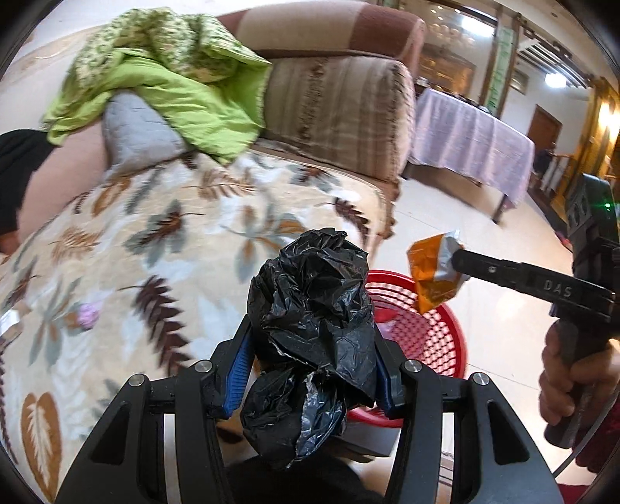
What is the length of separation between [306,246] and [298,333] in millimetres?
46

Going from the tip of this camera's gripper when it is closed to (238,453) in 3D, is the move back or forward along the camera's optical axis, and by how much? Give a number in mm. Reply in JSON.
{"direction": "forward", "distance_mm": 35}

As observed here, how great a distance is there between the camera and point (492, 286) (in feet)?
3.160

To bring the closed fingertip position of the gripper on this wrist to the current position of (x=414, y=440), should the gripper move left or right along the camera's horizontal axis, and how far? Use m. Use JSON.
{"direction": "right", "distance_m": 0.027}

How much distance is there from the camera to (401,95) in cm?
43.4

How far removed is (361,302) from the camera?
9.4 centimetres

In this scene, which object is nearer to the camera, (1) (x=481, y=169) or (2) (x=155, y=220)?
(2) (x=155, y=220)

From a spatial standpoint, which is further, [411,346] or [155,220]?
[155,220]

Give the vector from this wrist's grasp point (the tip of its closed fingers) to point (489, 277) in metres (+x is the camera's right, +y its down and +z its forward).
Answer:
(0.141, -0.020, 0.014)

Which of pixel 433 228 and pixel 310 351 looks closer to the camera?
pixel 310 351

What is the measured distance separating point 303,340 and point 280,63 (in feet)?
2.675

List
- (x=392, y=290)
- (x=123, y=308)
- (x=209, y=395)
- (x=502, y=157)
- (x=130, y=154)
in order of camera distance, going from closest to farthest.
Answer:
(x=209, y=395) < (x=123, y=308) < (x=392, y=290) < (x=130, y=154) < (x=502, y=157)

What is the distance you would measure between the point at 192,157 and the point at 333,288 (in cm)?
66.1

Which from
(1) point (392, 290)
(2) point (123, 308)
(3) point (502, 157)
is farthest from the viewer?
(3) point (502, 157)

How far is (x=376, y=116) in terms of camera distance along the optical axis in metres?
0.483

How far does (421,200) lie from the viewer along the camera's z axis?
4.913ft

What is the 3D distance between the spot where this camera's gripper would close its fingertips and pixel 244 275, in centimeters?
19.0

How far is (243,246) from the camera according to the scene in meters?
0.338

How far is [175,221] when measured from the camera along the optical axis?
1.213 feet

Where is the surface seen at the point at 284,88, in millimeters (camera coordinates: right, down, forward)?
(-72, -514, 589)

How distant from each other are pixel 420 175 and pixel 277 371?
2160 millimetres

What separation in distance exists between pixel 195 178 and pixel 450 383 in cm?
57.8

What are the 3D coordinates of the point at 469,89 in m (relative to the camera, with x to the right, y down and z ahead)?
(2.100, -2.196, 1.960)

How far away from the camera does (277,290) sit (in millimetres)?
87

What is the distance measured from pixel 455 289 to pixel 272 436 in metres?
0.183

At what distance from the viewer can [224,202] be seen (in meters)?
0.415

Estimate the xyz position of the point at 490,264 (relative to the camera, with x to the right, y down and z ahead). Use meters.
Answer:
(0.138, 0.005, 0.141)
